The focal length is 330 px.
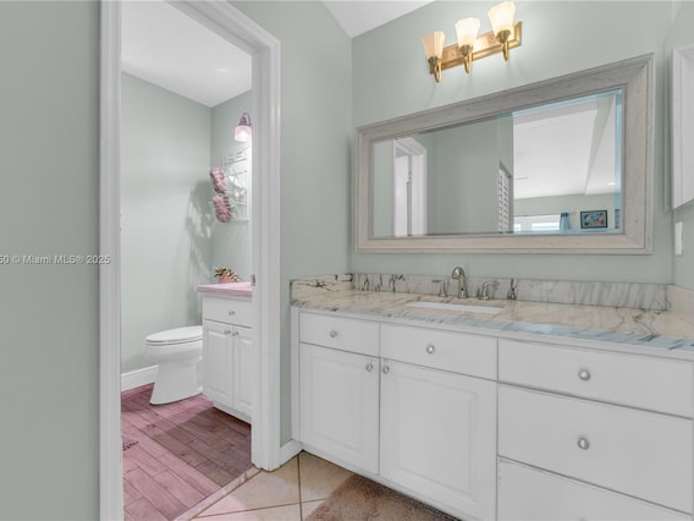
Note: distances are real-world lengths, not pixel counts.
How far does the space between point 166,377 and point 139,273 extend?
0.94 metres

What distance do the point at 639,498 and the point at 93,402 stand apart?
167 centimetres

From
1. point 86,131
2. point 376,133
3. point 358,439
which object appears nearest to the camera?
point 86,131

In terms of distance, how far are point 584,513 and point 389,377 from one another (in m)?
0.74

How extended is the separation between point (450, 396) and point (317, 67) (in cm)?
191

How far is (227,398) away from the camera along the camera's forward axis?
84.4 inches

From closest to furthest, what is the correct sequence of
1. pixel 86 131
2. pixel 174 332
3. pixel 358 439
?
pixel 86 131
pixel 358 439
pixel 174 332

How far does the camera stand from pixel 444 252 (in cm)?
192

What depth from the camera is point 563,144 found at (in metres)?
1.61

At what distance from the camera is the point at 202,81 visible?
2.86m

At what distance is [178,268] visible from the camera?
3.07 metres

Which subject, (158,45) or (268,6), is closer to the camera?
(268,6)

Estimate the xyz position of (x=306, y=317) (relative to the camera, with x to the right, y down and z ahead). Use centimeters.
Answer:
(-22, 30, 173)

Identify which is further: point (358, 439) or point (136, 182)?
point (136, 182)

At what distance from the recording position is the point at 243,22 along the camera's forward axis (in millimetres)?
1486

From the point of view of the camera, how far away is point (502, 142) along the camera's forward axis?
5.80 ft

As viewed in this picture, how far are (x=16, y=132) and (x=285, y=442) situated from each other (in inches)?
65.1

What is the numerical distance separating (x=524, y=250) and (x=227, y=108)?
291 cm

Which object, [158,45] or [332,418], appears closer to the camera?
[332,418]

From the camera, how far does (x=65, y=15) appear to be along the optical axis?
38.3 inches

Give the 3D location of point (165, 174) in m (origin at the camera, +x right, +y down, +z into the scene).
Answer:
(-1.64, -0.78, 2.96)

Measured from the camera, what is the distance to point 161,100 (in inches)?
116

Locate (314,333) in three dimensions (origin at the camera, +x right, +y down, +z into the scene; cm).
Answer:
(-17, 37, 169)
